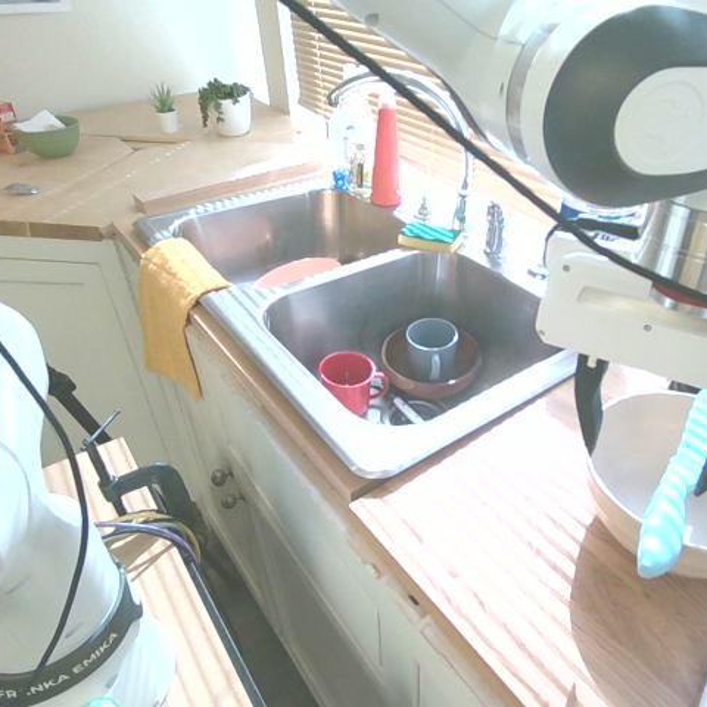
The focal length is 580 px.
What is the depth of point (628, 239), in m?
0.37
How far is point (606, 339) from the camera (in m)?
0.40
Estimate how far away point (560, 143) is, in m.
0.26
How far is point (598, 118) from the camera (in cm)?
24.3
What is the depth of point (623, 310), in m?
0.38
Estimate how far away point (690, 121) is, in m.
0.25
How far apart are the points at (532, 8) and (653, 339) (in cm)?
21.3
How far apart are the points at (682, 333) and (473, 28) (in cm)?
22.4
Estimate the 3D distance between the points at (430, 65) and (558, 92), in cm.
12.3
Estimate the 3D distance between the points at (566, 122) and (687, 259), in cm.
12.3
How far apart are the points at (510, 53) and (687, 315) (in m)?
0.19
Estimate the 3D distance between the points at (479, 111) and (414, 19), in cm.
6.0
